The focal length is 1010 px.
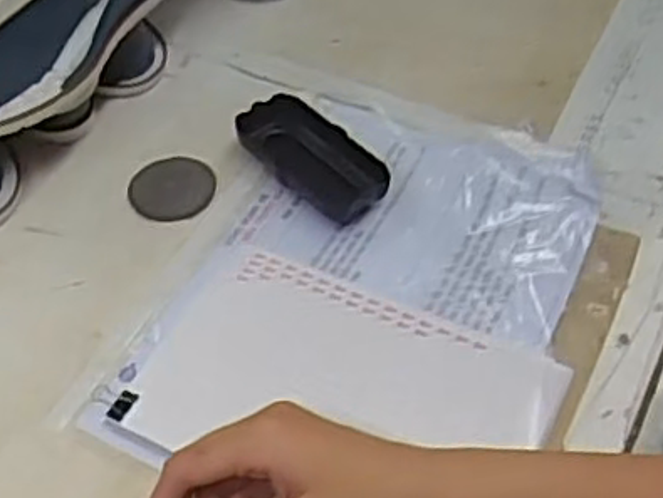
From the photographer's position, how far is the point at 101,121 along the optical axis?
0.70 metres

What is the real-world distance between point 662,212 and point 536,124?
0.346ft

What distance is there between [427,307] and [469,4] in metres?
0.30

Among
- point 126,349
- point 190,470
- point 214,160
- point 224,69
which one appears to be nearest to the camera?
point 190,470

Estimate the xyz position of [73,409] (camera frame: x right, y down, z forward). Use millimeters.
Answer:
(-144, 90, 552)

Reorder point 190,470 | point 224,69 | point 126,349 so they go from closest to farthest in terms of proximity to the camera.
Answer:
point 190,470 → point 126,349 → point 224,69

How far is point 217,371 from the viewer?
56.6cm

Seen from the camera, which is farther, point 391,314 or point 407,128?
point 407,128

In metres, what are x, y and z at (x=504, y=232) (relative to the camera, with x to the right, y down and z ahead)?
(0.104, -0.010, 0.627)

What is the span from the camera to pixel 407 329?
0.59m

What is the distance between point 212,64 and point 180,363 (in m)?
0.28

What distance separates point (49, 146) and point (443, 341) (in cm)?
30.1

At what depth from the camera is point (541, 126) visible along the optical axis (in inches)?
27.97

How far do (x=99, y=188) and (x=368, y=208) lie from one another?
0.18m

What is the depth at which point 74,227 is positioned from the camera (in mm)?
645

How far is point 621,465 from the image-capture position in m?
0.50

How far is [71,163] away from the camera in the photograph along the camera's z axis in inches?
26.55

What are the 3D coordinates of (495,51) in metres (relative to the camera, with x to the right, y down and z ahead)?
(0.120, -0.145, 0.761)

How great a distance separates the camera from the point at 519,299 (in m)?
0.60

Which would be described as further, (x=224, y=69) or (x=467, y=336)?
(x=224, y=69)

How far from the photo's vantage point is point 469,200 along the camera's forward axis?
641 mm

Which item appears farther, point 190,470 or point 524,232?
point 524,232

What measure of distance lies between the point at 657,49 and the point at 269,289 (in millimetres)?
359
